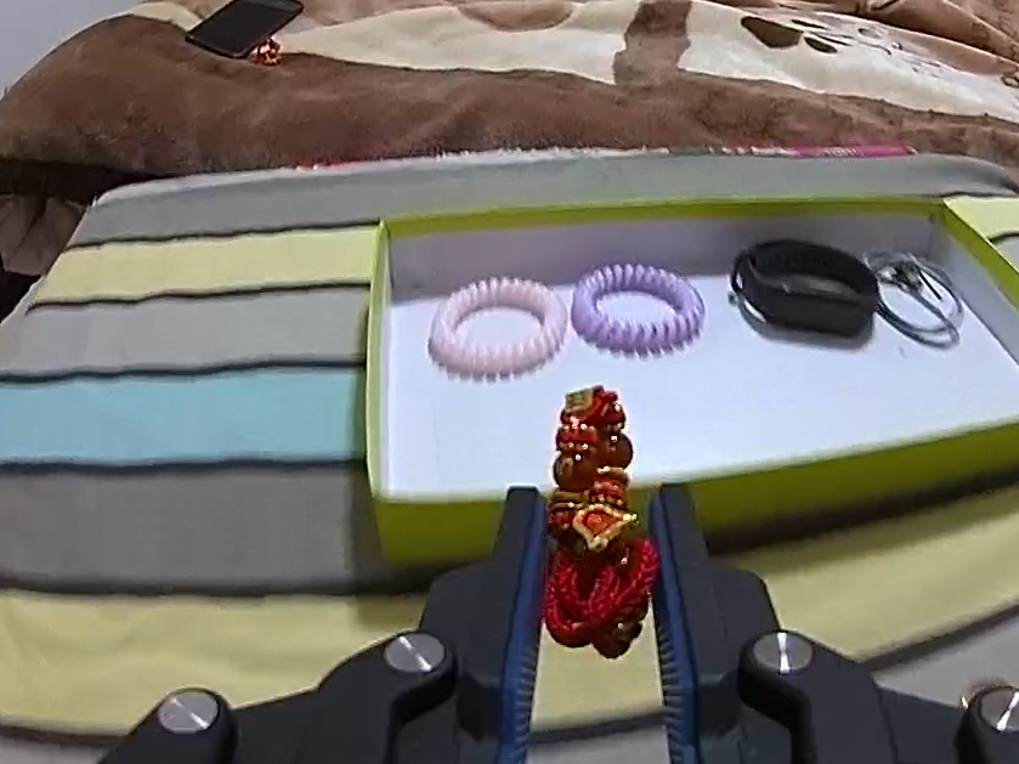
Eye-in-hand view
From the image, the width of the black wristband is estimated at 0.065 m.
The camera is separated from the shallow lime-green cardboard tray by 0.196 m.
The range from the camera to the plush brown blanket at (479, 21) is 0.806 m.
